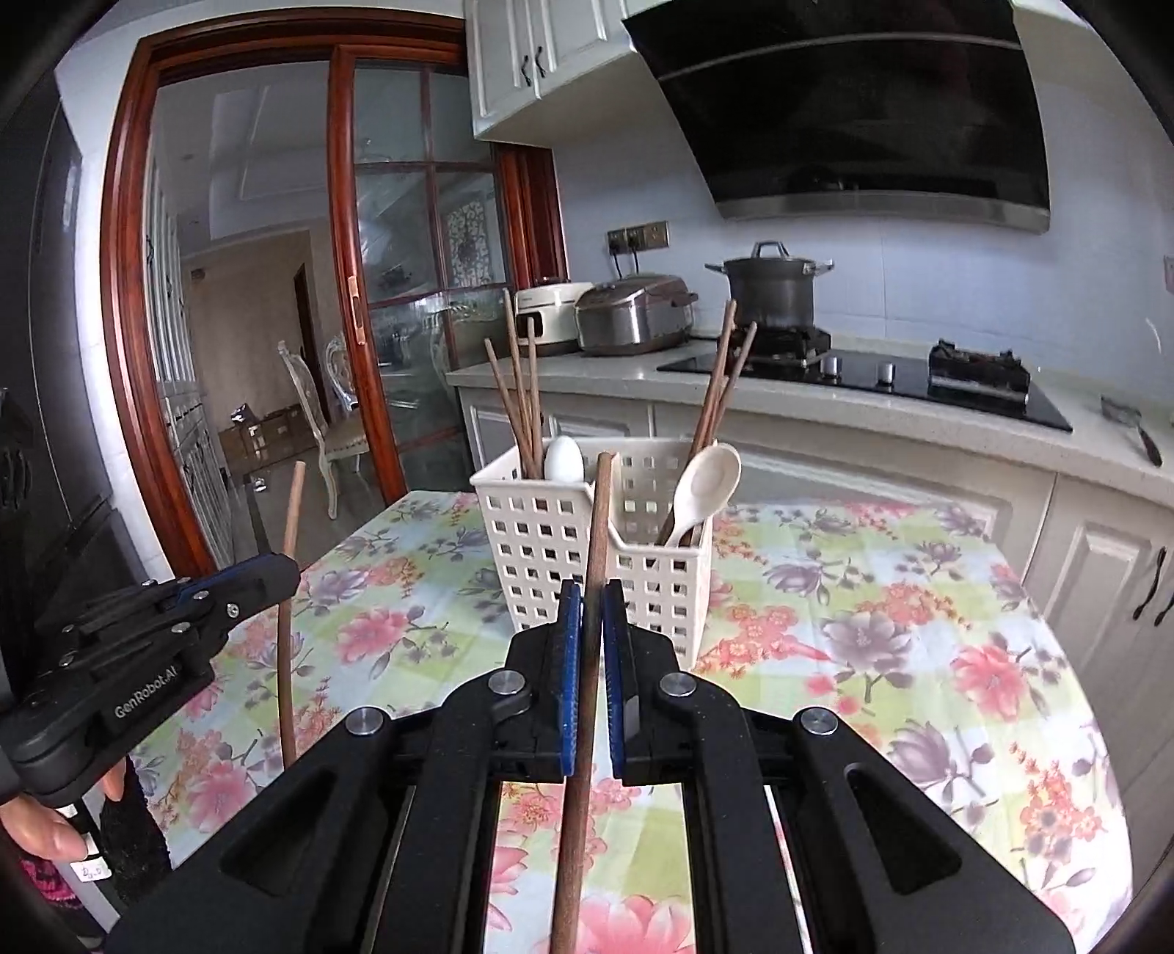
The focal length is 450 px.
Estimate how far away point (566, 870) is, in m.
0.081
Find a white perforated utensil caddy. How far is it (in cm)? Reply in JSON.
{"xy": [536, 521], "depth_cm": 28.6}
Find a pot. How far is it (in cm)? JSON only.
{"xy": [772, 289], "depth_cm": 81.4}
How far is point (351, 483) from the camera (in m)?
3.024
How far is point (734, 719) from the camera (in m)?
0.066
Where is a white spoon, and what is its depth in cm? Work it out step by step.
Location: (706, 485)
Edges: (677, 483), (721, 509)
Apparent size = sqrt((721 - 677)**2 + (509 - 483)**2) = 51 px
Real size ~ 3.2 cm
Depth = focal length * real size / apparent size = 450 * 3.2 / 51 = 28.2 cm
